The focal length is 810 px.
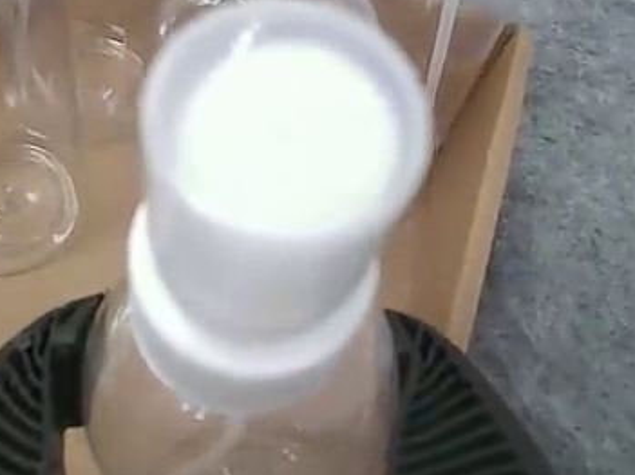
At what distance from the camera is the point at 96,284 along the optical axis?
7.95 inches

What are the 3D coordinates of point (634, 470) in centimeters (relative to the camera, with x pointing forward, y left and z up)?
(20.9, -7.5, -5.5)

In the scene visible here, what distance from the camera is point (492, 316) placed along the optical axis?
222mm

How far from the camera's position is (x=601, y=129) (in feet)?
0.864

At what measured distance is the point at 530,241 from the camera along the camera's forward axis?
9.31 inches

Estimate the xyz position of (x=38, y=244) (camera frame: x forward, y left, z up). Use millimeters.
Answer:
(204, 71, -2)

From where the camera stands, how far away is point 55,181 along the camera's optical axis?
21.4 cm

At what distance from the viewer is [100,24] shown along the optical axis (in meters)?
0.238

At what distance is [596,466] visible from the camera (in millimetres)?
208

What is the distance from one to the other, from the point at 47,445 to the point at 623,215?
0.195 m

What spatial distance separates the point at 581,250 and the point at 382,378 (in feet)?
0.474

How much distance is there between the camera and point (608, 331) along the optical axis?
227 mm

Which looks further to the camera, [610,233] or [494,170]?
[610,233]

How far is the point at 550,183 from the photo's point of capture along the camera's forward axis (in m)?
0.248

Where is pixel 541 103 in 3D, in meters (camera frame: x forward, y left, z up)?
(0.264, -0.071, 0.043)

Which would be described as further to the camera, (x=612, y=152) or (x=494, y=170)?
(x=612, y=152)

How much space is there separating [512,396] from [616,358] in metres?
0.032

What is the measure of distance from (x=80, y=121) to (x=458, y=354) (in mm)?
147
